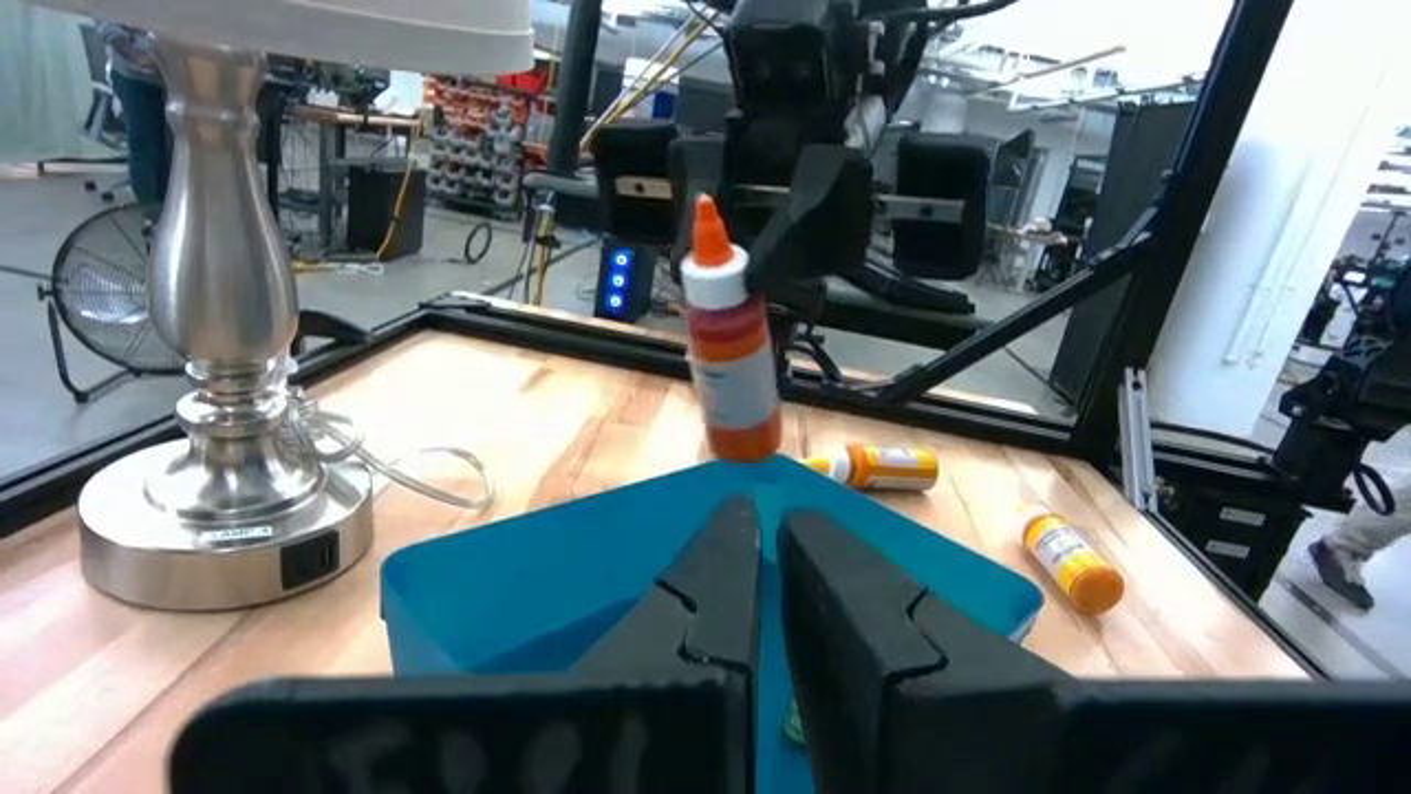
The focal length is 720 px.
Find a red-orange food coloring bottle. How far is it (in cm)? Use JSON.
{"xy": [733, 351], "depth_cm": 25.6}
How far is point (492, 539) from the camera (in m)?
0.332
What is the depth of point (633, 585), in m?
0.379
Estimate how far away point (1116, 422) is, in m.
0.866
